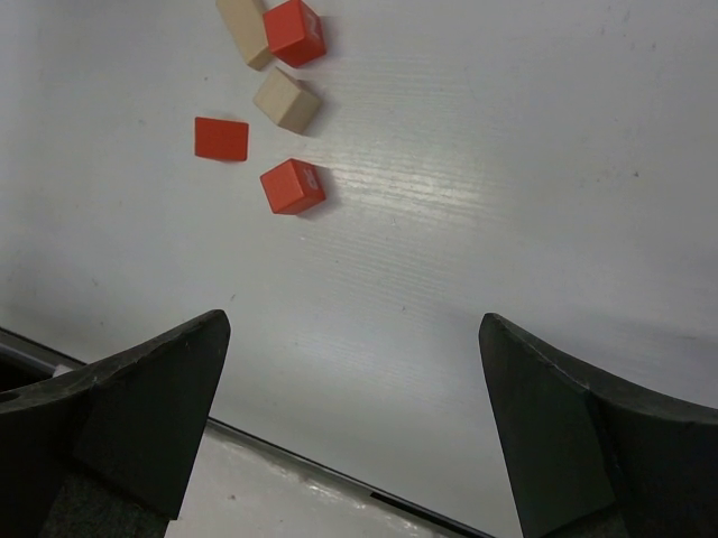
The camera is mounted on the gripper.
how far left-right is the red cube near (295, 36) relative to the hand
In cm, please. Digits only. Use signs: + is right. -4.5
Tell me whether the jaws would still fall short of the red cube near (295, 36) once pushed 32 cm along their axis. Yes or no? no
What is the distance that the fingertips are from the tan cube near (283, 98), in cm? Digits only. 20.4
